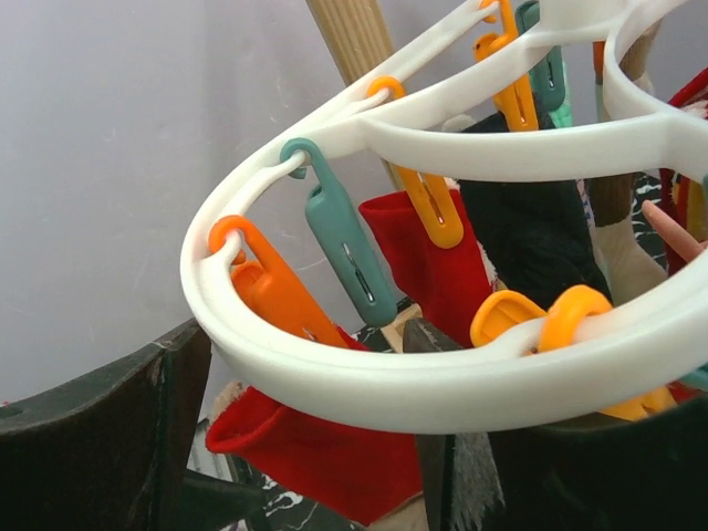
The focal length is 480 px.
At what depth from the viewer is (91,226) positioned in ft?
1.570

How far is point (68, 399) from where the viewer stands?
0.078 m

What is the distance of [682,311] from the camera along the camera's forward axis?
7.5cm

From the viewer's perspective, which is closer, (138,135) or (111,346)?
(138,135)

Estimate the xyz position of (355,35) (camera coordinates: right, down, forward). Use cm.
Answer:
(0.1, -17.7, 37.1)

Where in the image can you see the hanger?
(436, 392)

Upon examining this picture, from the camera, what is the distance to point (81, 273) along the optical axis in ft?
1.640

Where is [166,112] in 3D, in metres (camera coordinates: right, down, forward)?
(-0.181, -0.148, 0.454)

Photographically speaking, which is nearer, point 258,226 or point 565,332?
point 565,332

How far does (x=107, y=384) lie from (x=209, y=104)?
43.3cm

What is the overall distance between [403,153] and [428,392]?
8.3 cm

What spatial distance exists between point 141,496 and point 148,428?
1.2 cm

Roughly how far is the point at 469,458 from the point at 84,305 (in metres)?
0.546

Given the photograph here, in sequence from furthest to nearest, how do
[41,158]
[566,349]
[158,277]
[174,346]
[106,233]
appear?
[158,277] → [106,233] → [41,158] → [174,346] → [566,349]

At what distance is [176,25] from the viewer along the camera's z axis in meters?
0.420

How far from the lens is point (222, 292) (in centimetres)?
10.7

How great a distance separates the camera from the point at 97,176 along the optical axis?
17.99 inches

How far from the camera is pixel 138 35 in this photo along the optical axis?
16.18 inches
